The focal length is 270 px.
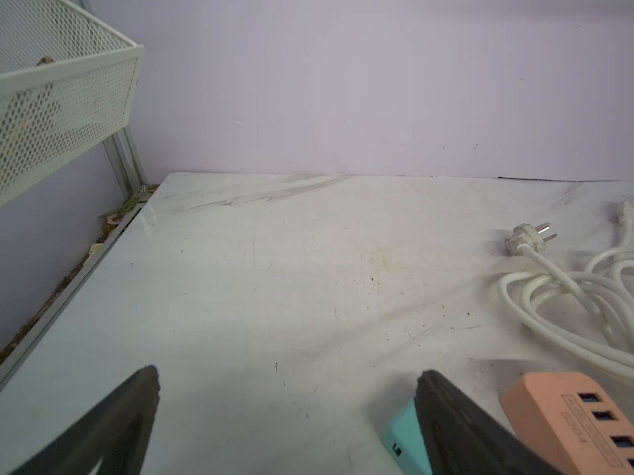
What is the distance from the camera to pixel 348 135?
0.416m

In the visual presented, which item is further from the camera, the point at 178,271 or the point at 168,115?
the point at 168,115

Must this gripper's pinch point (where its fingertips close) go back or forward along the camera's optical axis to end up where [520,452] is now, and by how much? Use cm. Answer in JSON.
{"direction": "back", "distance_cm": 2.7}

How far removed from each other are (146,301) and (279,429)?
167 mm

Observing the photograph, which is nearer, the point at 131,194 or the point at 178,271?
the point at 178,271

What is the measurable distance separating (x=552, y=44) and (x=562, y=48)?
1.5 cm

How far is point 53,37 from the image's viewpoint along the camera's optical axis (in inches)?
7.11

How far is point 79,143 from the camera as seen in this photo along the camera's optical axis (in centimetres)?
17.3

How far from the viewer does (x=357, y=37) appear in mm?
342

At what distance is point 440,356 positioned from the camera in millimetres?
229

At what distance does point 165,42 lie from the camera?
0.329m

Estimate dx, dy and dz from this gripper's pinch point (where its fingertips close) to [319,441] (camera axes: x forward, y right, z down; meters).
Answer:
(0.081, 0.011, 0.075)

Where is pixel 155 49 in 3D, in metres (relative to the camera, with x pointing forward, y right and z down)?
(0.333, -0.216, -0.236)

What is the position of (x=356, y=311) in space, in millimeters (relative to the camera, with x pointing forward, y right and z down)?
(253, 35, 64)

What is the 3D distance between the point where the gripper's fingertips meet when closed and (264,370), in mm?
126

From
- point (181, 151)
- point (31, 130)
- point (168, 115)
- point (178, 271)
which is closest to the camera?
point (31, 130)

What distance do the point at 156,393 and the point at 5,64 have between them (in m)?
0.278

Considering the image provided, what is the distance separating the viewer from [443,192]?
1.414ft

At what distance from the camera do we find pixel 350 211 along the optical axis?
0.377 meters

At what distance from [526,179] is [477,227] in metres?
0.187

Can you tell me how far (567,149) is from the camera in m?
0.447

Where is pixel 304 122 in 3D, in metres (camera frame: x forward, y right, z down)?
(0.400, -0.021, -0.163)

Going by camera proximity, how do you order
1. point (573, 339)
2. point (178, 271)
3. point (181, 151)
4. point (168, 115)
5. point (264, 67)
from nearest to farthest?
point (573, 339) < point (178, 271) < point (264, 67) < point (168, 115) < point (181, 151)

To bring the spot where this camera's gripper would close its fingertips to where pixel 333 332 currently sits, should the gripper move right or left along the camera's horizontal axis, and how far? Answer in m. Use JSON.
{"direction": "right", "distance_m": 0.023}

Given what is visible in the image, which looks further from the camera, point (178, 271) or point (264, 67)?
point (264, 67)

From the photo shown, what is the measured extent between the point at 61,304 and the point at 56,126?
0.639 ft

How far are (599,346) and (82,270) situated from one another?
1.554 feet
